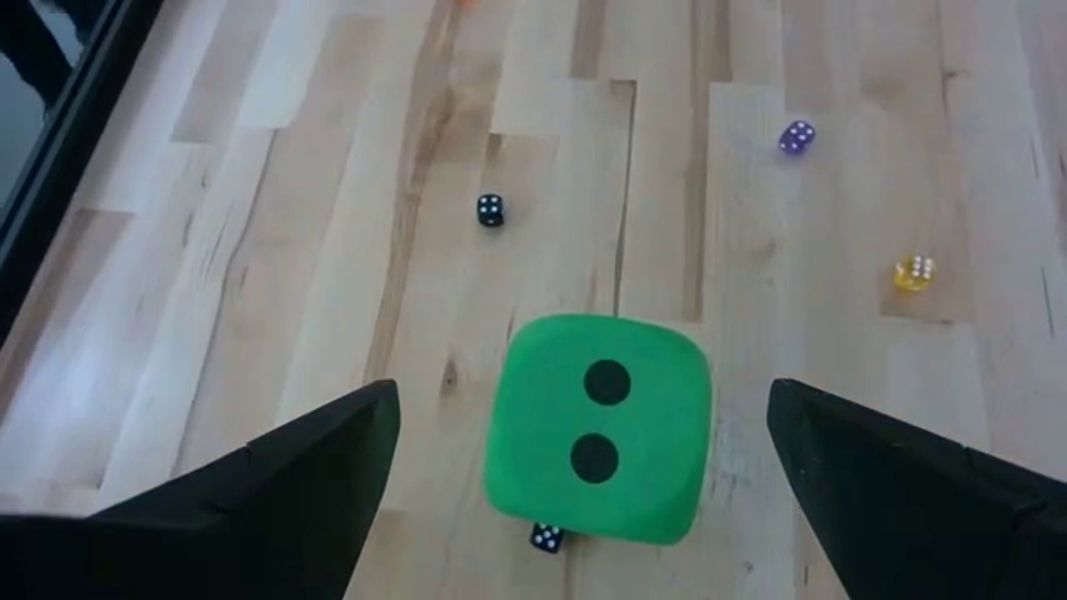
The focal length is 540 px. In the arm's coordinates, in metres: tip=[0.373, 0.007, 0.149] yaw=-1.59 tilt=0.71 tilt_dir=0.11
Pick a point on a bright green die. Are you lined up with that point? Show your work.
Bright green die: pixel (602, 410)
Going straight down, the gripper lands at: (594, 442)
Offset right in the image ≈ 0.003 m
Offset up in the image ≈ 0.011 m
Image right, in the arm's axes = (cos(yaw), sin(yaw)) = (cos(-1.59), sin(-1.59)) = (-0.019, -1.000)
Image up, in the arm's axes = (-sin(yaw), cos(yaw)) = (1.000, -0.019)
Move = offset right × image right + offset up × image up = 0.003 × (-0.019, -1.000) + 0.011 × (1.000, -0.019) = (0.011, -0.003) m
Goal = tip + move = (0.373, 0.007) + (0.011, -0.003) = (0.384, 0.004) m
Length of the move = √(0.011² + (-0.003)²) = 0.011 m
Lined up (within 0.02 m)? 0.011 < 0.02, so yes
